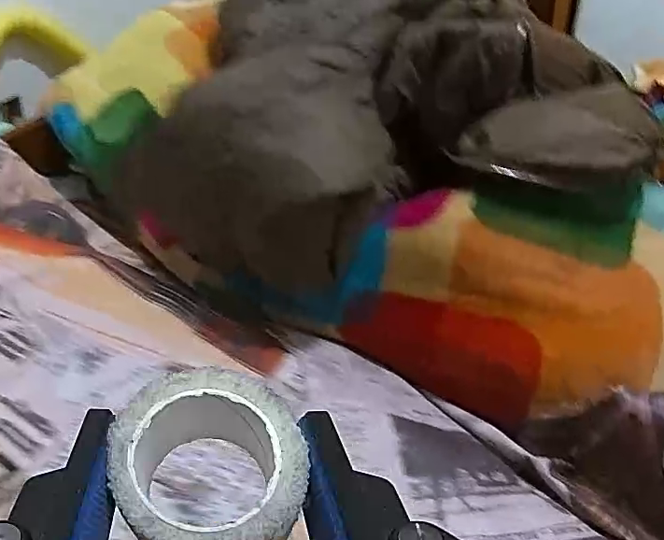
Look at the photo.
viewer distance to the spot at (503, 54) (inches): 18.4
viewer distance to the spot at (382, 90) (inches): 19.1
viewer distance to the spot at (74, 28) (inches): 51.3
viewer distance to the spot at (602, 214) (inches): 18.4
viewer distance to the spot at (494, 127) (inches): 18.7
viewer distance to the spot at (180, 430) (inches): 4.2
